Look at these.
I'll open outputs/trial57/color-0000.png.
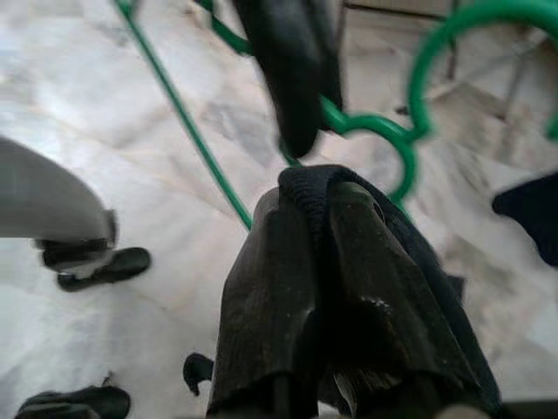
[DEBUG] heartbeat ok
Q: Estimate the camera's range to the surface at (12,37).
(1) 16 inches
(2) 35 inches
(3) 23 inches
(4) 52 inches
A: (2) 35 inches
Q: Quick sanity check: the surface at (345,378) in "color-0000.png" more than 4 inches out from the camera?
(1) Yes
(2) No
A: (2) No
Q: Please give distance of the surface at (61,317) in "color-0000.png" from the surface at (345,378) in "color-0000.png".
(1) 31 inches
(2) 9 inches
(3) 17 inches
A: (1) 31 inches
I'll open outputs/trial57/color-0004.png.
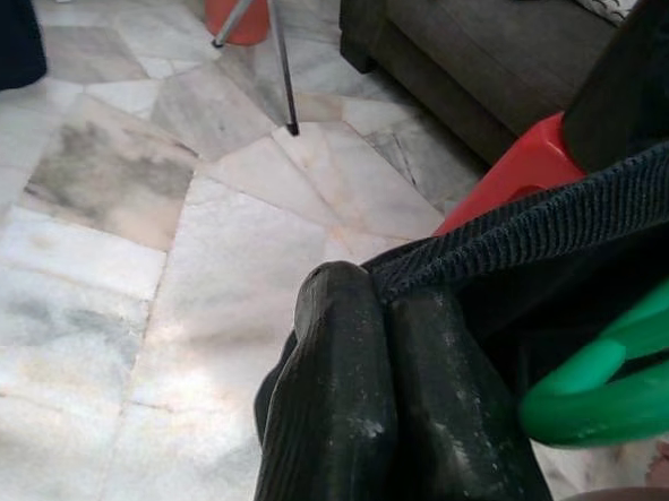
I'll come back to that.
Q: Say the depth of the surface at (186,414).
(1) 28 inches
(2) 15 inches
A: (1) 28 inches
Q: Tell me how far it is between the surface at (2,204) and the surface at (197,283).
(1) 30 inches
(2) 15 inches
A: (2) 15 inches
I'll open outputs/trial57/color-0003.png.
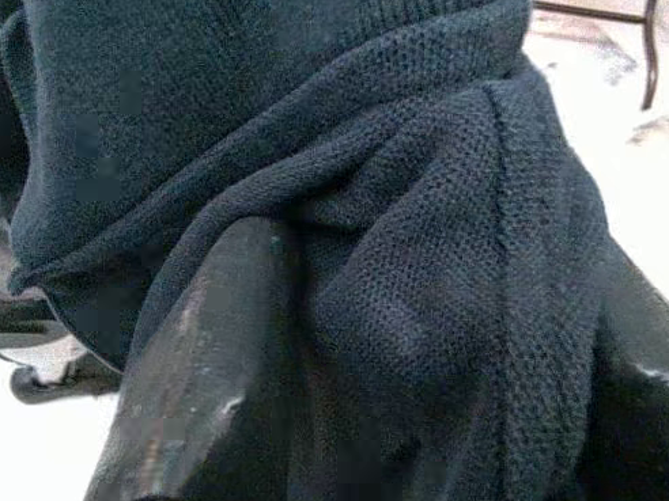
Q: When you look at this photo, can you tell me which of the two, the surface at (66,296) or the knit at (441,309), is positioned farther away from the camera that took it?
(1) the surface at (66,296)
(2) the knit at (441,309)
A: (1) the surface at (66,296)
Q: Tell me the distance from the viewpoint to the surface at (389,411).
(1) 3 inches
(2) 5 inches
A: (1) 3 inches
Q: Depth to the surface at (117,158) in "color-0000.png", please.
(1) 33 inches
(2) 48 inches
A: (1) 33 inches
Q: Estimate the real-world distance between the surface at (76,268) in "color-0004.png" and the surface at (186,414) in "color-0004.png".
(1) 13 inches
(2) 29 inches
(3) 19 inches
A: (1) 13 inches
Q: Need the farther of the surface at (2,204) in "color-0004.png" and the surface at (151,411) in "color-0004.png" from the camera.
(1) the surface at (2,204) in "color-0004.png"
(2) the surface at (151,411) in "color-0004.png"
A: (1) the surface at (2,204) in "color-0004.png"
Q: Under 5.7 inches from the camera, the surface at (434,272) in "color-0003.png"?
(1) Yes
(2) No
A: (1) Yes
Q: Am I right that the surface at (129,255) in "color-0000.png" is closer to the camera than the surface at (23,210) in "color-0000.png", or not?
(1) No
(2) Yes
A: (1) No
